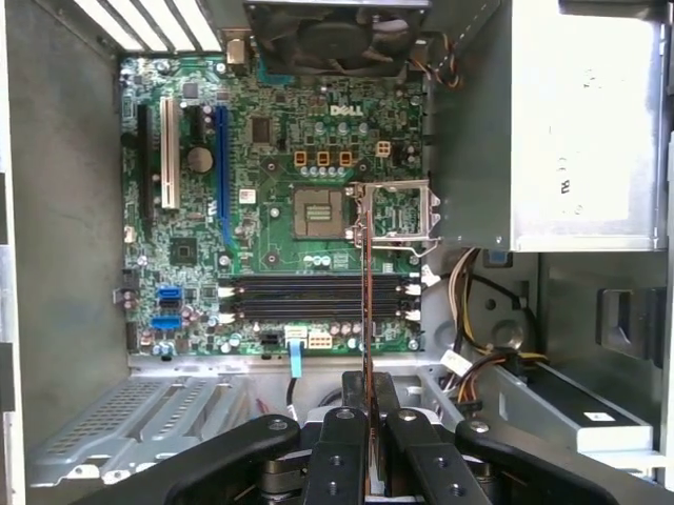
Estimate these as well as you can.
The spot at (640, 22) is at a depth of 20.5 cm.
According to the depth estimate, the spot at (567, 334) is 31.6 cm from the camera.
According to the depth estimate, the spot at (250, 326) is 34.5 cm from the camera.
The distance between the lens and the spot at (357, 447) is 9.4 cm.
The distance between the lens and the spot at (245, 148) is 33.8 cm.
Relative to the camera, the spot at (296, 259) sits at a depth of 34.4 cm.
